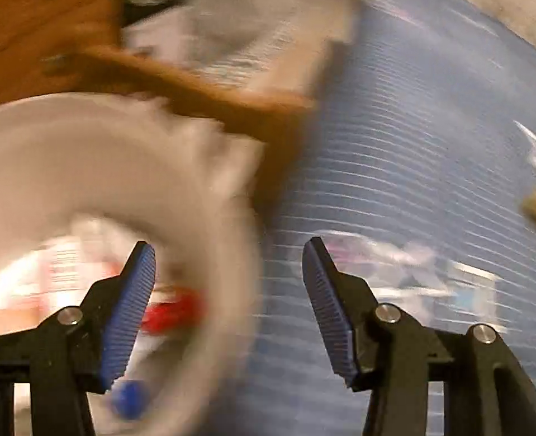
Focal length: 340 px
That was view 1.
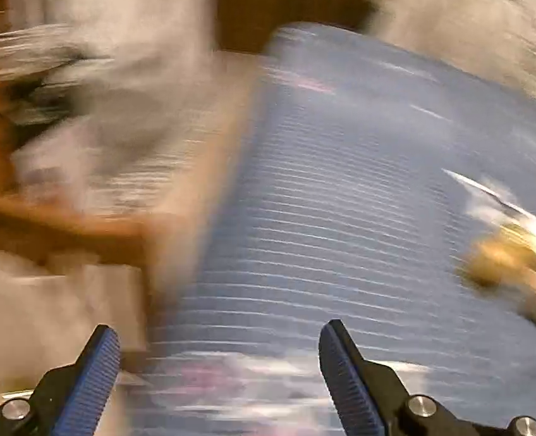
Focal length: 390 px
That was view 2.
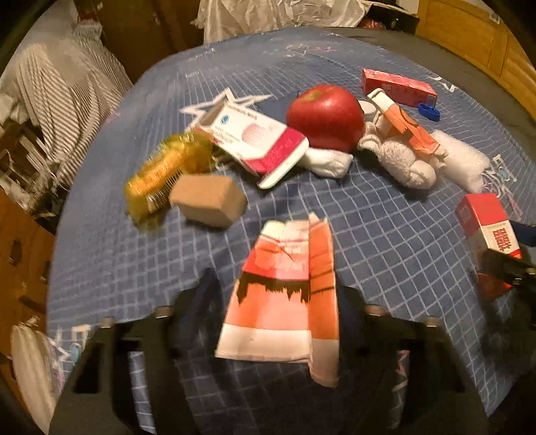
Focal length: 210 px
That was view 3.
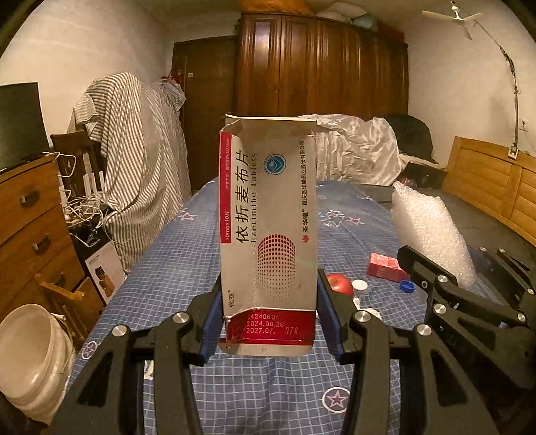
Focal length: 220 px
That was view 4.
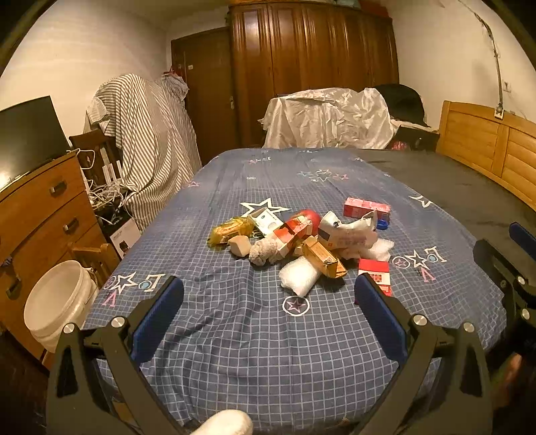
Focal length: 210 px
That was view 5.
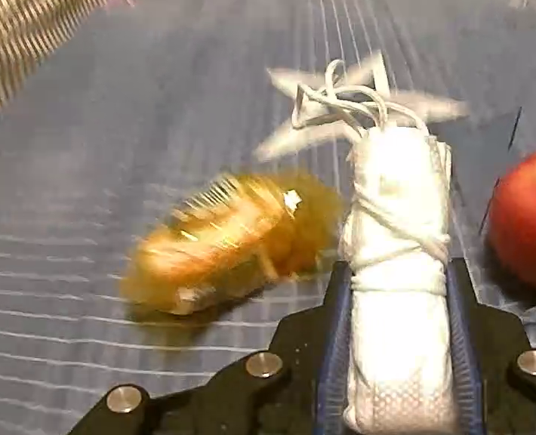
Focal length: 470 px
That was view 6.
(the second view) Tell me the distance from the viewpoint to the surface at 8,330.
231 millimeters
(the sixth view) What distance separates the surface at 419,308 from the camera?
103 millimeters
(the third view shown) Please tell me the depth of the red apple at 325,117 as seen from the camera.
141 millimeters
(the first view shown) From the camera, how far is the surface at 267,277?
201 millimeters
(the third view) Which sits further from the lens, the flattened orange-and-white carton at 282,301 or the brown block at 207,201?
the brown block
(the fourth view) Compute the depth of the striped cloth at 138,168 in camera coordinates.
1077 millimeters
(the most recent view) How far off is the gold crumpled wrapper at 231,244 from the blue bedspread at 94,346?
87 millimeters
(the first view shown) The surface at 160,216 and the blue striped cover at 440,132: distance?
291 millimeters
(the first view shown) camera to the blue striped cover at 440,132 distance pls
327 millimeters
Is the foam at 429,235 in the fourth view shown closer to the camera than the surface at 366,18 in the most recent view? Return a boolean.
true
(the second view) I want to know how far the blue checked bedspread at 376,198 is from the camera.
393 millimeters
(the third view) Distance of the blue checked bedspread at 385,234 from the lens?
126 millimeters
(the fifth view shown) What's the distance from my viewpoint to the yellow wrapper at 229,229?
409 millimeters
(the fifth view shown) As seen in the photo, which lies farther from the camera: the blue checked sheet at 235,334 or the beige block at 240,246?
the beige block
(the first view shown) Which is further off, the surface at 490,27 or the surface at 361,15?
the surface at 490,27
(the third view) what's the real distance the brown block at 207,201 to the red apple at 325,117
108 millimeters
